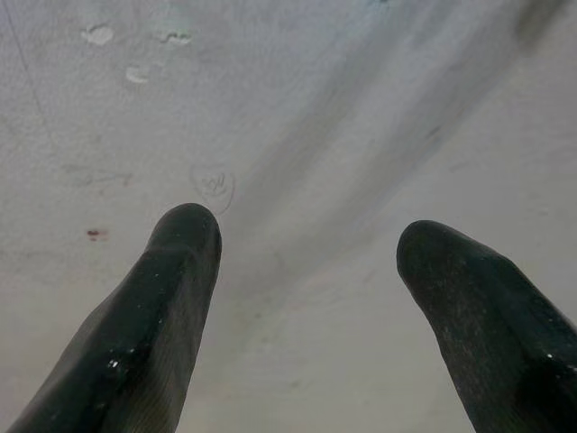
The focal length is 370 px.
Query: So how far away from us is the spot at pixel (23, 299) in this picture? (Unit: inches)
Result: Looks like 12.9 inches.
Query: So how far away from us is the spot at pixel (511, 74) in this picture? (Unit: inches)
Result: Looks like 8.0 inches.
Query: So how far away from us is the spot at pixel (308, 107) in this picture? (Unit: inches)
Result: Looks like 8.6 inches.
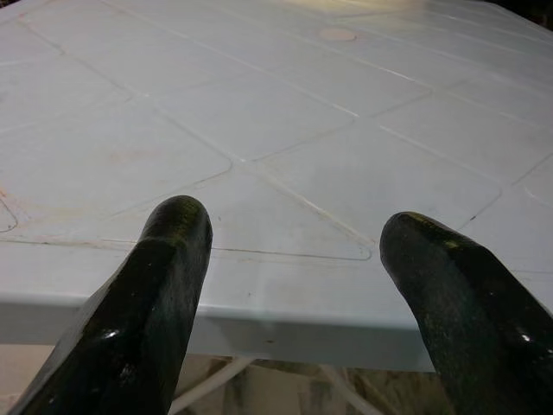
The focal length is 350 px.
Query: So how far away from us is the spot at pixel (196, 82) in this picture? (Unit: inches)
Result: Looks like 11.0 inches.
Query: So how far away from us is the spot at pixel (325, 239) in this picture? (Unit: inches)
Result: Looks like 6.5 inches.
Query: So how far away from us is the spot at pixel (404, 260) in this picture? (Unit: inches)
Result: Looks like 3.7 inches.
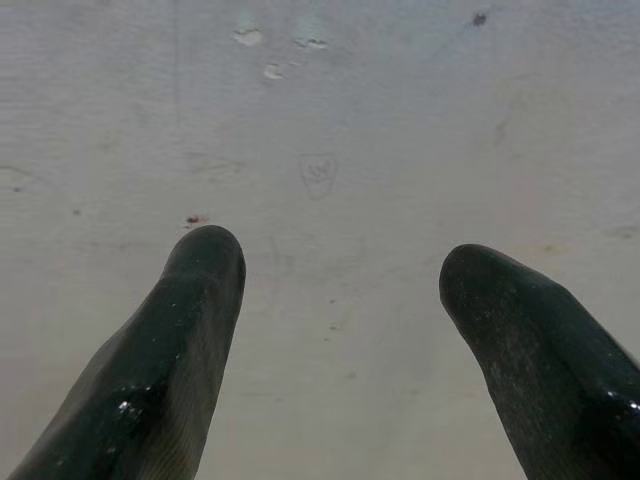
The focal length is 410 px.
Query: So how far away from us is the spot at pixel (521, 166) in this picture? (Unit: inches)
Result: Looks like 12.8 inches.
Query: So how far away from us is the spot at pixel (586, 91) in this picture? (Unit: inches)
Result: Looks like 11.6 inches.
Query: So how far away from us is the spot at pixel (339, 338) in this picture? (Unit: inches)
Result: Looks like 16.7 inches.
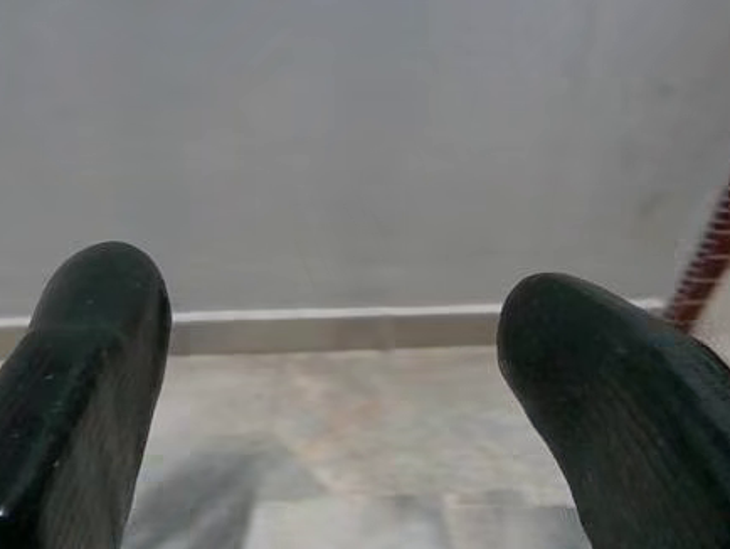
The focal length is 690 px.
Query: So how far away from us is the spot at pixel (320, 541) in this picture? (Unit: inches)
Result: Looks like 36.2 inches.
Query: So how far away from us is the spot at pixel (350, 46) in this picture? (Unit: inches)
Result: Looks like 34.4 inches.
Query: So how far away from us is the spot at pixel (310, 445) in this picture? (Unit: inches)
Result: Looks like 40.6 inches.
